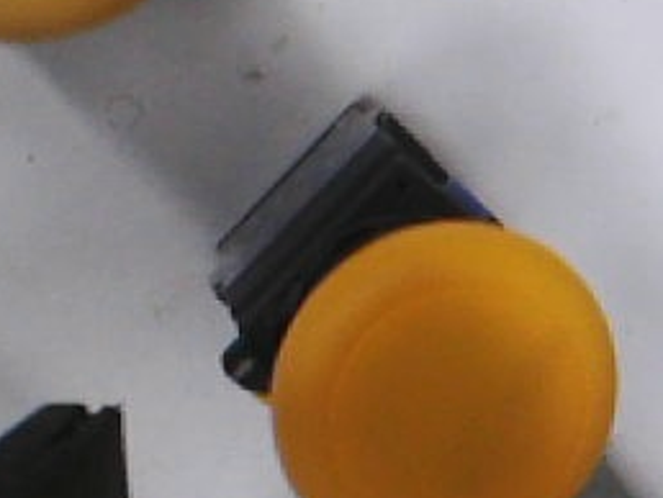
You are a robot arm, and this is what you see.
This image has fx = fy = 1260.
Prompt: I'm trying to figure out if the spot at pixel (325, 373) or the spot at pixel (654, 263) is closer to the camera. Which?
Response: spot at pixel (325, 373)

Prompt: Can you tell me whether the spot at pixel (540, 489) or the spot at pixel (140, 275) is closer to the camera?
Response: spot at pixel (540, 489)

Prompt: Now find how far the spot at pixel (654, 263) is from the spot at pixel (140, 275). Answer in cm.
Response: 8.7

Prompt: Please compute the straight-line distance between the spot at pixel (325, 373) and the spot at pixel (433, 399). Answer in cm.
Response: 1.2

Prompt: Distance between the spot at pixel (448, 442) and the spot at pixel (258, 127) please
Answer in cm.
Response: 8.0

